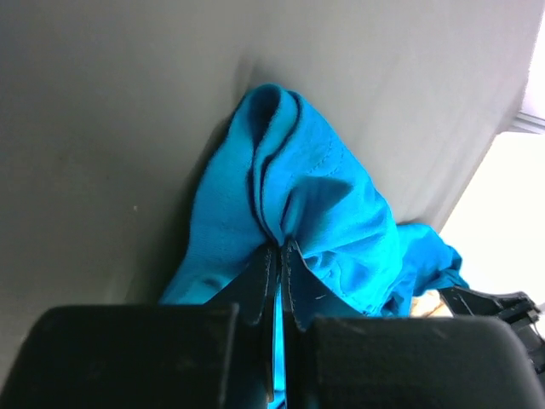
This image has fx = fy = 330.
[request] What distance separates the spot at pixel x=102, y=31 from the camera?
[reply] 6.6 cm.
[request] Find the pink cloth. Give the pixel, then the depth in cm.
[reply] Not in this picture.
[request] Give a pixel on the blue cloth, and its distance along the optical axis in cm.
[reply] x=289, y=205, 13.5 cm
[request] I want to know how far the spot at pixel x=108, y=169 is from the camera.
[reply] 8.2 cm.
